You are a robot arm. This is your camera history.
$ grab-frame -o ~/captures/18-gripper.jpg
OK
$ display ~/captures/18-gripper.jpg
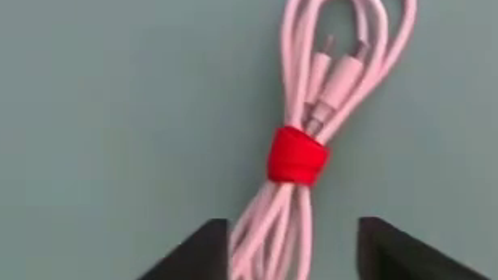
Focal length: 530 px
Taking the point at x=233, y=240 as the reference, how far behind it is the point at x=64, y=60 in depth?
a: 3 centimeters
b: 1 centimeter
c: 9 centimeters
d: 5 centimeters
a
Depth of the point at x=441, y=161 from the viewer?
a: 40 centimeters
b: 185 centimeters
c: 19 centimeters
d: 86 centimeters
c
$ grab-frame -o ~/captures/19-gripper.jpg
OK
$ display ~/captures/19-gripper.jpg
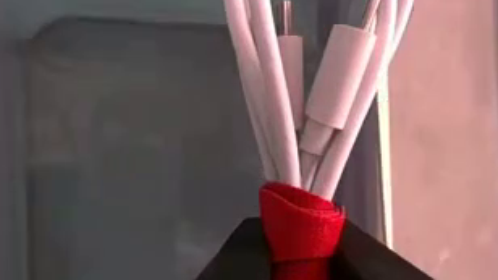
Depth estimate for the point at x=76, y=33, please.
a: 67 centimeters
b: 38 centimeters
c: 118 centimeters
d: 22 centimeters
d
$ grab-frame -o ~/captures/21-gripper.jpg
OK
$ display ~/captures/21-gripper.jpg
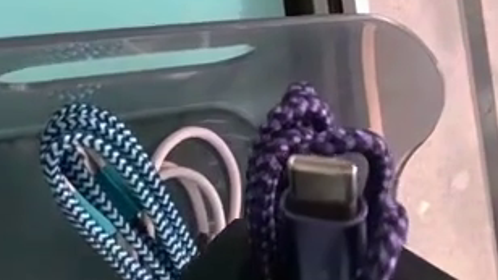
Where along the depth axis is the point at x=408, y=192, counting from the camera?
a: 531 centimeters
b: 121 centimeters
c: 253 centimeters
b
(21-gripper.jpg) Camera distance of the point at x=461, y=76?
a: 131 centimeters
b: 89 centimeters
a
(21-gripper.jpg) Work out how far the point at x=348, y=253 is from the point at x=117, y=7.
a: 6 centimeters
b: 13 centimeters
b
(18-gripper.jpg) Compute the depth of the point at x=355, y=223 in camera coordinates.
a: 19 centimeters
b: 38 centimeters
a
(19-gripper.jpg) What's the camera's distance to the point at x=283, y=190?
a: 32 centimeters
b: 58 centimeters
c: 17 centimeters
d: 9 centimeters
d
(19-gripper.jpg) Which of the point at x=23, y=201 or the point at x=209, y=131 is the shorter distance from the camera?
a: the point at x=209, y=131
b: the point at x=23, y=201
b
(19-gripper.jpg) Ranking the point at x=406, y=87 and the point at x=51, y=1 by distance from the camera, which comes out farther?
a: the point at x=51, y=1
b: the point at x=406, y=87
b
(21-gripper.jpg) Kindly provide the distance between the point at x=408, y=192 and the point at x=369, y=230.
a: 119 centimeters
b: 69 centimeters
a
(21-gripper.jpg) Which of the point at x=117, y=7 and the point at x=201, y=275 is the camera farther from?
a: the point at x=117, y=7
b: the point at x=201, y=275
a
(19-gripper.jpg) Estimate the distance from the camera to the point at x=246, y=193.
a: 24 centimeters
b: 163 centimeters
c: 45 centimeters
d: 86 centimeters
a
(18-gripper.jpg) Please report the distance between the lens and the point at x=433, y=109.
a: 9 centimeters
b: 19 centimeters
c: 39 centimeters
b
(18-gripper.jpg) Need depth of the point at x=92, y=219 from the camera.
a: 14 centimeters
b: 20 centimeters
b
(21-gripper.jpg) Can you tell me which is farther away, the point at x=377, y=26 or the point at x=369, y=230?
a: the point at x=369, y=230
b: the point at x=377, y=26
b
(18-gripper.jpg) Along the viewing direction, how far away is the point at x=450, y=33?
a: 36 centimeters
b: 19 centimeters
b
